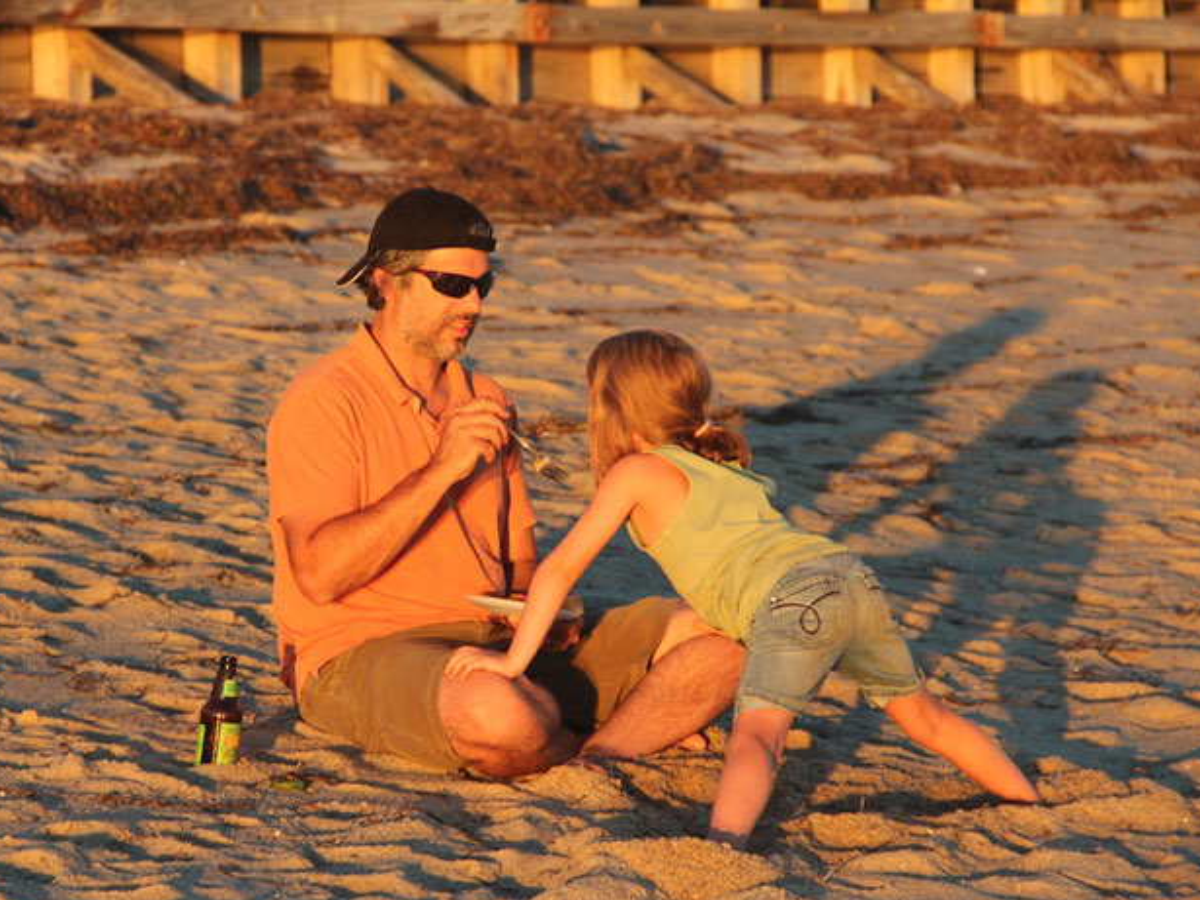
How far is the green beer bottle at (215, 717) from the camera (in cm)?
866.4
